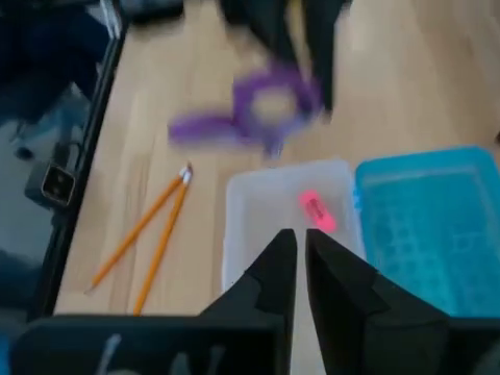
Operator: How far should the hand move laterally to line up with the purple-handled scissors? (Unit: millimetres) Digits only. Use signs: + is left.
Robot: 25
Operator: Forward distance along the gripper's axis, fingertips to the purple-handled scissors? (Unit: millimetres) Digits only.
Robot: 62
